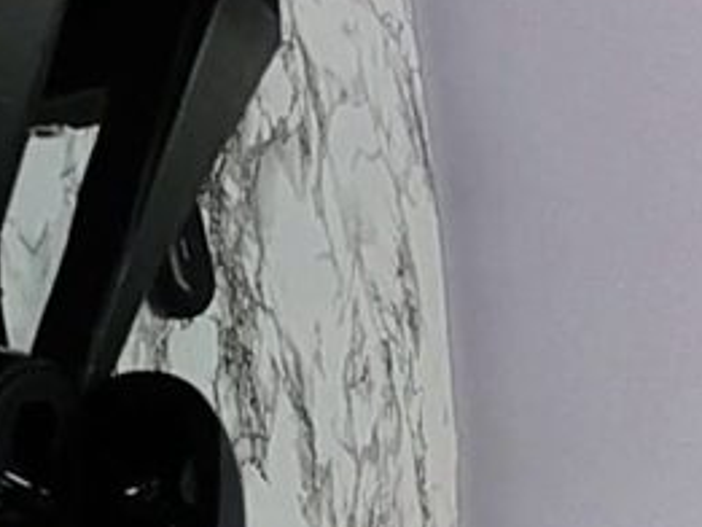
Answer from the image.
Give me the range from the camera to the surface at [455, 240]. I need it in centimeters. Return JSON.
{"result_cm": 80.5}
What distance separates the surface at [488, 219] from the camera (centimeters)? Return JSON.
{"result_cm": 79.2}
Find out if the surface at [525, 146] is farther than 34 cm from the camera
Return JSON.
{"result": true}
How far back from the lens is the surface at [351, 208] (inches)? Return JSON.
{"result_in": 25.3}
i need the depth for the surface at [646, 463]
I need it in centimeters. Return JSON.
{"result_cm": 70.5}
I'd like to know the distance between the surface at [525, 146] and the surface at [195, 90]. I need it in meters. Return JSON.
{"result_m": 0.694}
